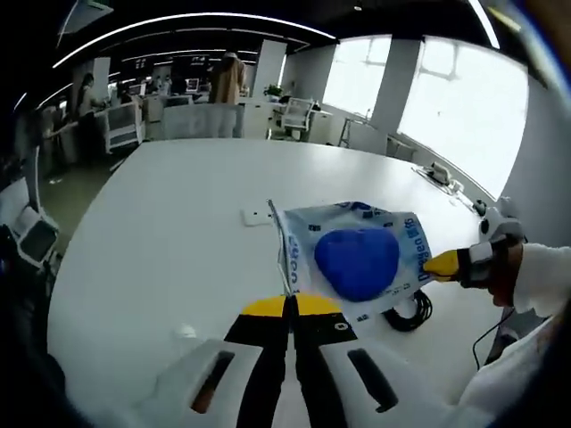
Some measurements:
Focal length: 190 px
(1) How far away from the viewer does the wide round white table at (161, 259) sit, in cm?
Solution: 26.4 centimetres
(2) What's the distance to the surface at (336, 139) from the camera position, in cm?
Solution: 340.6 centimetres
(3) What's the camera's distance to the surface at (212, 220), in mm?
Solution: 370 millimetres
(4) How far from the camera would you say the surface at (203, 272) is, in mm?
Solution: 271 millimetres
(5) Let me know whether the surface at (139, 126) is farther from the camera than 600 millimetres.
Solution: Yes
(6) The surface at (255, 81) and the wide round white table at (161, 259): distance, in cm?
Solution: 588.3 centimetres
